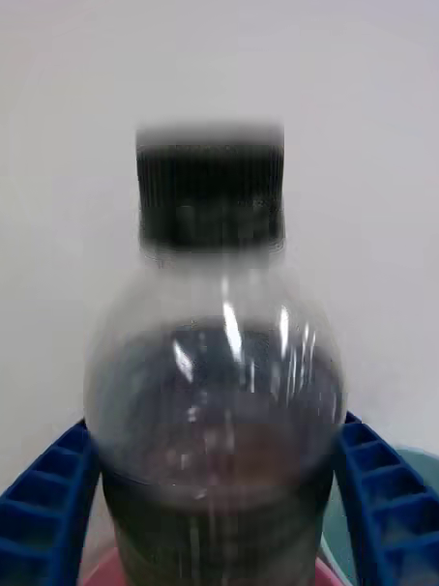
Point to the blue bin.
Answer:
[422,474]

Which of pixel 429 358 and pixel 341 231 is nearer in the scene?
pixel 341 231

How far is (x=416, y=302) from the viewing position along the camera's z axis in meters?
0.277

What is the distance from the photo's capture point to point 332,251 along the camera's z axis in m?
0.245

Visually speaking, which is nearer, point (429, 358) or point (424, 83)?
point (424, 83)

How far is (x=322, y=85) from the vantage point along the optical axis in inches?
8.49

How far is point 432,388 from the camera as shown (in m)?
0.322

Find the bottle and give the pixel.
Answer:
(215, 377)

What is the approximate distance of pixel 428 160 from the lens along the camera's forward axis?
24.7 cm

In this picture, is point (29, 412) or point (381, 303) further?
point (381, 303)

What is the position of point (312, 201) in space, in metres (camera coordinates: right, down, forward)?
(0.057, -0.056, 0.232)

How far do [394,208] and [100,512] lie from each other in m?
0.264

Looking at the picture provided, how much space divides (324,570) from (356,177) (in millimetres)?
240

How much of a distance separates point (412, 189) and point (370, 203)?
0.032m

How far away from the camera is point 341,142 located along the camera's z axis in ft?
0.747

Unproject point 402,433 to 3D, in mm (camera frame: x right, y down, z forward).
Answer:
(158, 121, 322)

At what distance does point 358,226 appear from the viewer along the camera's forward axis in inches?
9.65

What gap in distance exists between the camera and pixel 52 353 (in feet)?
0.645

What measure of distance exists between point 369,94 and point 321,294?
0.404 ft
